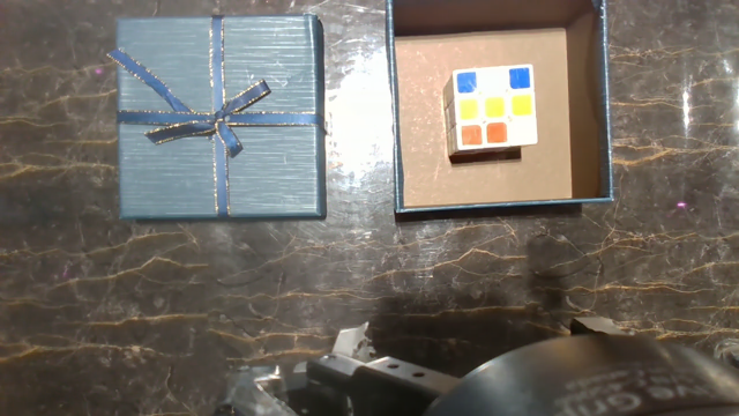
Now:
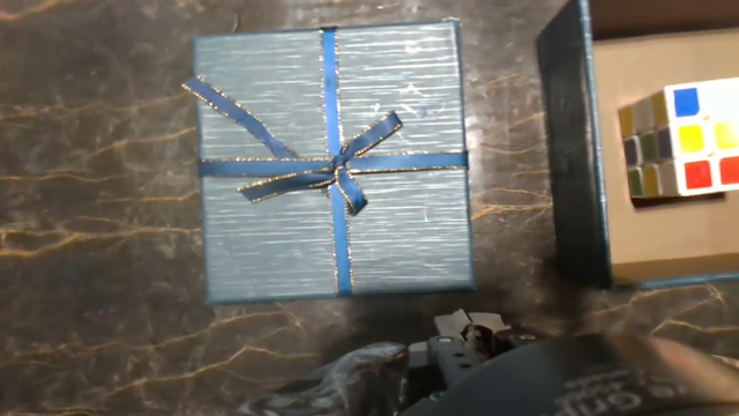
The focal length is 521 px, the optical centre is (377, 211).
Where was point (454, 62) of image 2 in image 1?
[311, 46]
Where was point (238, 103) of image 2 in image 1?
[148, 69]
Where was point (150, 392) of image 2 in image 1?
[81, 288]
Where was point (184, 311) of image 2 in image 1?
[108, 228]
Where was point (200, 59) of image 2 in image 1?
[121, 35]
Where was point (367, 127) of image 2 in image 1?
[243, 91]
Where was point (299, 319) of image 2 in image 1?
[196, 238]
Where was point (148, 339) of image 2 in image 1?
[81, 248]
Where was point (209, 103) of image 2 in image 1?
[126, 68]
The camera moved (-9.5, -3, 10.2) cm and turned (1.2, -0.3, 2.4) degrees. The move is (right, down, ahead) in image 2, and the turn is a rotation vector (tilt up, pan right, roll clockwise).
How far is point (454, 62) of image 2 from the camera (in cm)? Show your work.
Same point in image 1: (311, 46)
Lens distortion: small
Corrected for the turn = (311, 46) rotated by (-1.2, 0.3, -2.4) degrees = (308, 61)
Disparity in x = 308 - 454 = -146 px
Pixels from centre = 308 - 377 = -69 px
Depth = (focal length * move right - pixels from centre * move ahead) / disparity = (521 * (-9.5) - (-69) * 10.2) / (-146) = (-4949.5 - (-703.8)) / (-146) = -4245.7 / (-146) = 29.1 cm
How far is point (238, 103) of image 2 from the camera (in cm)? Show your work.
Same point in image 1: (148, 69)
Lens distortion: small
Corrected for the turn = (148, 69) rotated by (-1.2, 0.3, -2.4) degrees = (147, 91)
Disparity in x = 147 - 238 = -91 px
Pixels from centre = 147 - 377 = -230 px
Depth = (focal length * move right - pixels from centre * move ahead) / disparity = (521 * (-9.5) - (-230) * 10.2) / (-91) = (-4949.5 - (-2346)) / (-91) = -2603.5 / (-91) = 28.6 cm
